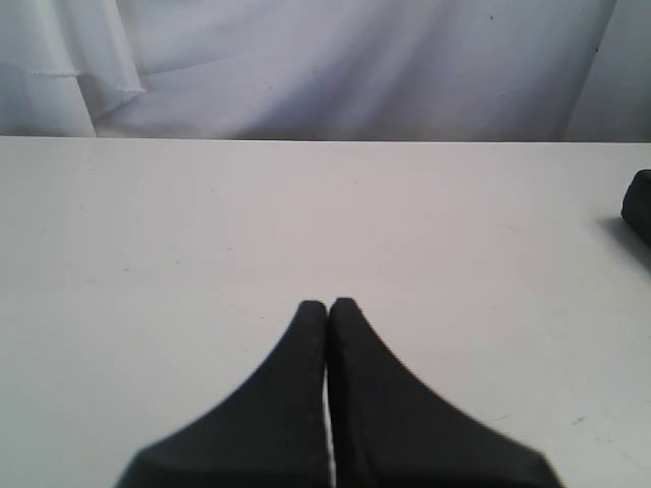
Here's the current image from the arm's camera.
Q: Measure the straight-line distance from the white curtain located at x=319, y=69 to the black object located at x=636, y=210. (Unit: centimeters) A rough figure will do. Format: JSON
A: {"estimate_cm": 50}
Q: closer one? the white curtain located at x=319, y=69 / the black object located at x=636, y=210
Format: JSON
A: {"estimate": "black object"}
